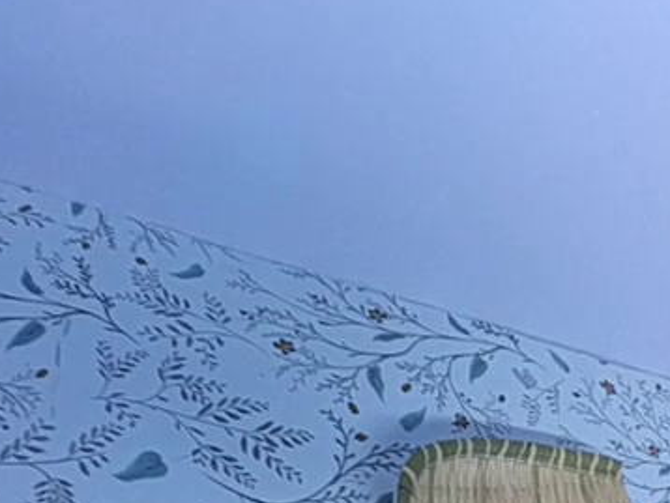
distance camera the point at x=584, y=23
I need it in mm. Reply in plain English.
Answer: 378 mm or so.
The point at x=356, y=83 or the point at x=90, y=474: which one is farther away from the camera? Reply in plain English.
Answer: The point at x=356, y=83 is farther.
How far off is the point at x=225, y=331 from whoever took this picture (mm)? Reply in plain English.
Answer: Looks like 444 mm.
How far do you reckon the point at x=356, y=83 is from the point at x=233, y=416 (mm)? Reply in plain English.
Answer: About 232 mm apart.
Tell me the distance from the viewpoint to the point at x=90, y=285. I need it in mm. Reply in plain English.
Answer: I'd estimate 429 mm.
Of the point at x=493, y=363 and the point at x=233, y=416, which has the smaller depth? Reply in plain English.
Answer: The point at x=233, y=416 sits closer.
